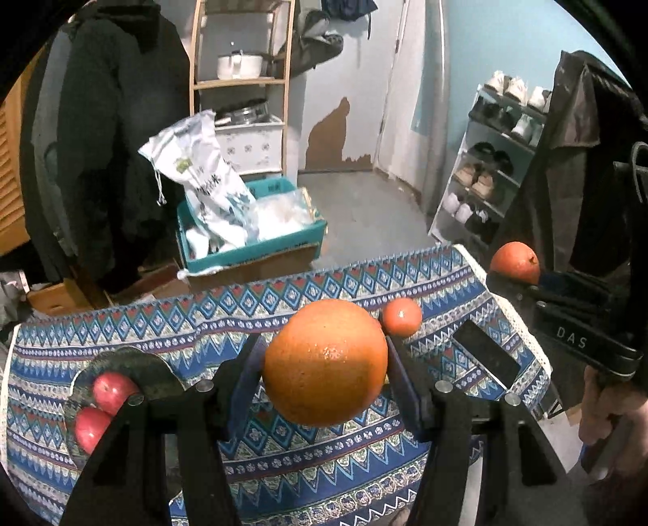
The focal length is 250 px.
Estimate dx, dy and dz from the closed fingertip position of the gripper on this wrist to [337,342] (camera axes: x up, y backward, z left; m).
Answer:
(0.008, 0.038, -0.006)

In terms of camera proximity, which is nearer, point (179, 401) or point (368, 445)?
point (179, 401)

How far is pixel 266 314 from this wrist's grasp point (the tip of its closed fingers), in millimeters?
267

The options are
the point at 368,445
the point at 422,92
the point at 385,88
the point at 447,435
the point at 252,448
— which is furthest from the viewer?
the point at 385,88

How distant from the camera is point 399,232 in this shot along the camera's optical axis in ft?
4.181

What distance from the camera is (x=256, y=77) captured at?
582mm

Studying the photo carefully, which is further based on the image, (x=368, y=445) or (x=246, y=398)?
(x=368, y=445)

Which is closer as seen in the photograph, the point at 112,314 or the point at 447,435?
the point at 447,435

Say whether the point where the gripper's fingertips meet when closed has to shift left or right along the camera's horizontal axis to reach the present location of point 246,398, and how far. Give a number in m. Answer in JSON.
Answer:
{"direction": "left", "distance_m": 0.027}

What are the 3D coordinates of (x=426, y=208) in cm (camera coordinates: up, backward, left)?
(41.1, -145.5, -66.4)

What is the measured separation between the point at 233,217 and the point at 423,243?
1.017 m

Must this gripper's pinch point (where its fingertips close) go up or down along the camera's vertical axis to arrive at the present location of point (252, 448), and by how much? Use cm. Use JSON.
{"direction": "down", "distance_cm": 17.0}

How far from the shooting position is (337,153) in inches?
65.38

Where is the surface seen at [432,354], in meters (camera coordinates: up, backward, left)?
(-0.138, -0.379, -0.188)

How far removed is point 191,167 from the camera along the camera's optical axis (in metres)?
0.443

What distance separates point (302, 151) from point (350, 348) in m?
1.701

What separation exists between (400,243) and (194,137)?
1033mm

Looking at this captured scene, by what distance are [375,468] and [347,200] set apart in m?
1.402

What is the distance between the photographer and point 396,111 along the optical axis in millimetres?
1466

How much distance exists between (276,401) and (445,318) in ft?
1.409

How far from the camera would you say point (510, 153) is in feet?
2.609

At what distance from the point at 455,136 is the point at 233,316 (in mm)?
1487

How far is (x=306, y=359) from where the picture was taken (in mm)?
88

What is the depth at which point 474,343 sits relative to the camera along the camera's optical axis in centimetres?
38.0

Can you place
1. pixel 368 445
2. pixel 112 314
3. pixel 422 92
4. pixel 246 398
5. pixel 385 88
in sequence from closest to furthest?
pixel 246 398 → pixel 368 445 → pixel 112 314 → pixel 422 92 → pixel 385 88

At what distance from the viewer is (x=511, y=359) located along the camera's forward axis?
349 millimetres

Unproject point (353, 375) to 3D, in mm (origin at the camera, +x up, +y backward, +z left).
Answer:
(-39, -88, -12)
